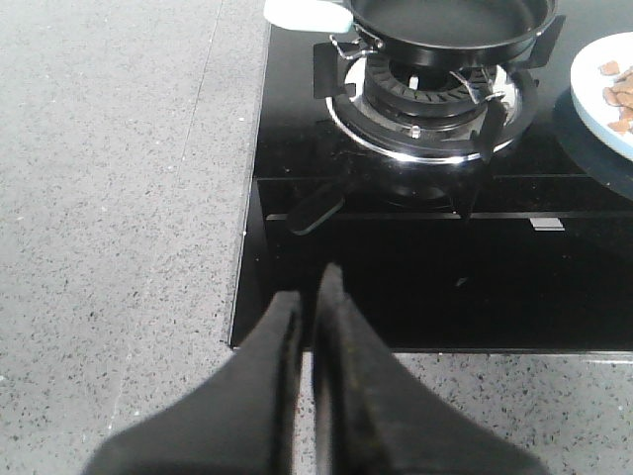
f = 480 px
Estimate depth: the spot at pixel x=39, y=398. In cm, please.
28.0
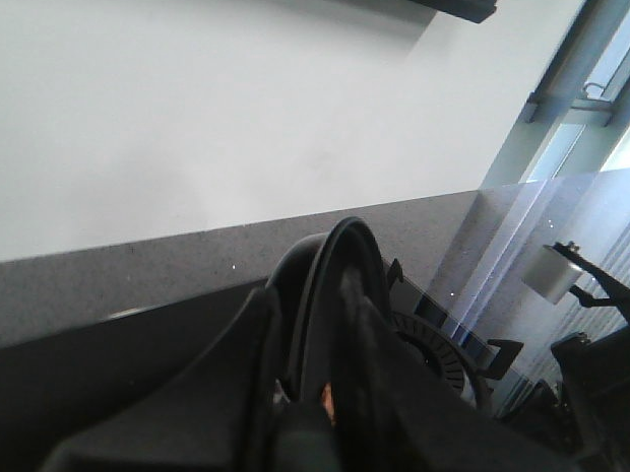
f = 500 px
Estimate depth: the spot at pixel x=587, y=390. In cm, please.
25.7
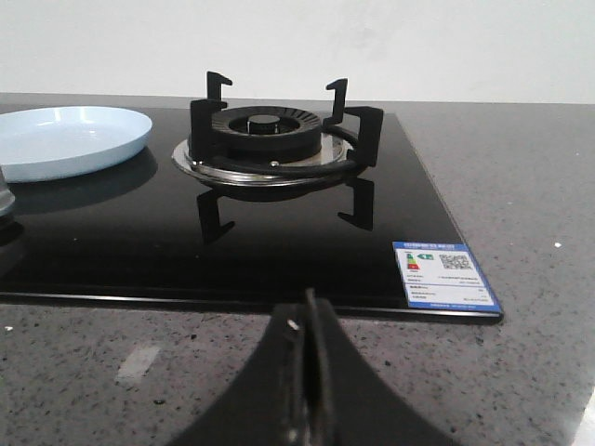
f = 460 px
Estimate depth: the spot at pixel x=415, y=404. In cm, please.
18.5
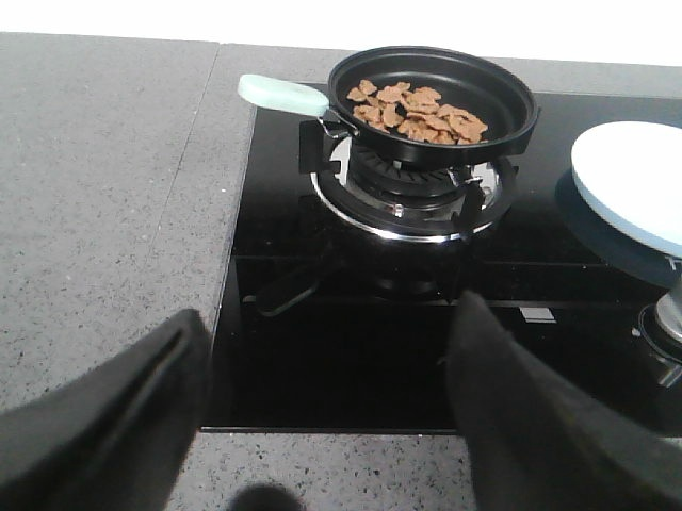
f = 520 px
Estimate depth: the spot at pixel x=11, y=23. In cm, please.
64.7
